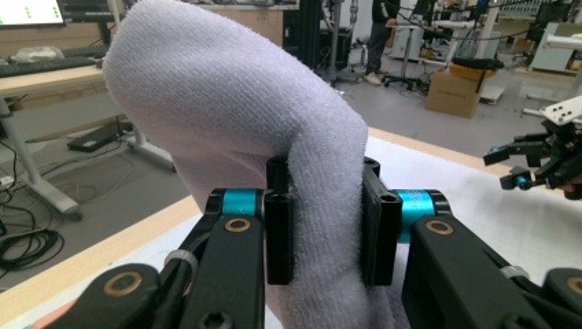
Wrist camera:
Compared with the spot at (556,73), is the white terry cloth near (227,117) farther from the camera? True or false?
False
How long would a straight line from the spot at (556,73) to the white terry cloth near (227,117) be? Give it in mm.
Looks like 5465 millimeters.
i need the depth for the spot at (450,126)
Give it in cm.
Looks like 254 centimeters.
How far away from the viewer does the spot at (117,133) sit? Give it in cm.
211 centimeters from the camera.
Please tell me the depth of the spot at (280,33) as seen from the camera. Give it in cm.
I'd say 334 centimeters.
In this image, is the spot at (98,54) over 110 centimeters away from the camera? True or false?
True
